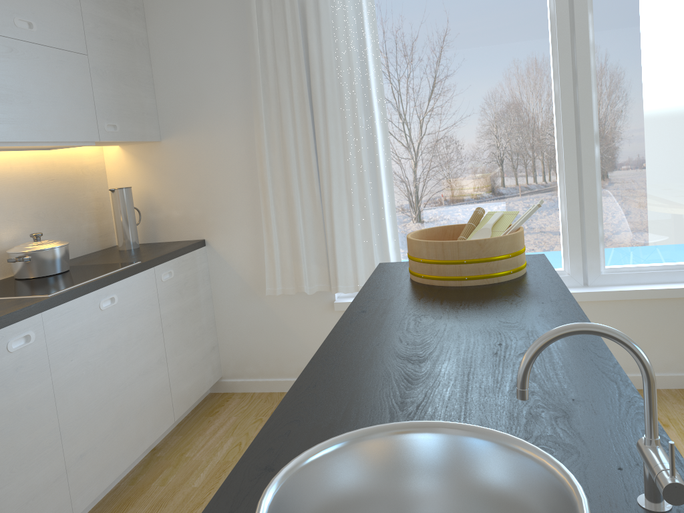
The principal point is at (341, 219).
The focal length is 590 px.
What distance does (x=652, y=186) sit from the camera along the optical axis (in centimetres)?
306

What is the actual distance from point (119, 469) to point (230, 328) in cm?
113

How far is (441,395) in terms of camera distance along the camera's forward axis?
40.2 inches

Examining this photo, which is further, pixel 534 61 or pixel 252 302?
pixel 252 302

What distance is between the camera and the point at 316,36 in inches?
124

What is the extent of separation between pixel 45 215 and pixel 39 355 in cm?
114

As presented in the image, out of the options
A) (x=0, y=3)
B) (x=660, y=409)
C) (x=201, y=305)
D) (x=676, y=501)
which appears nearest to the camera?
(x=676, y=501)

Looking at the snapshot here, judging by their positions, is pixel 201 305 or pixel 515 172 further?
pixel 201 305

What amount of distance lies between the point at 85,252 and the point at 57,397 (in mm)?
1294

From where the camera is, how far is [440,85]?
321 centimetres

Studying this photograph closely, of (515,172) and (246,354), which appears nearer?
(515,172)

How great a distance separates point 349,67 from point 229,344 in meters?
1.77

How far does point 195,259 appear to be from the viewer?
11.1 feet

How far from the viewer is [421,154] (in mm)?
3279

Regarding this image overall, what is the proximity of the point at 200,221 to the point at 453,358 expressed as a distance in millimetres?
2560

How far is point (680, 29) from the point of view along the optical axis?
2940 millimetres

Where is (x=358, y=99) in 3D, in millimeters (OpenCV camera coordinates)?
(87, -636, 3132)

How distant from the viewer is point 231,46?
333cm

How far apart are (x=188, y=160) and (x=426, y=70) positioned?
146 centimetres

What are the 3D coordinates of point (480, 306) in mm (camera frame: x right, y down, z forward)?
(361, 227, 1540)

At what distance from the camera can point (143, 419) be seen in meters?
2.75

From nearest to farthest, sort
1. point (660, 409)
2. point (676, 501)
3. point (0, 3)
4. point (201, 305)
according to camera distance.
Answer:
1. point (676, 501)
2. point (0, 3)
3. point (660, 409)
4. point (201, 305)

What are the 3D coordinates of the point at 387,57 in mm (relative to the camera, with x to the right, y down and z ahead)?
(252, -891, 3250)
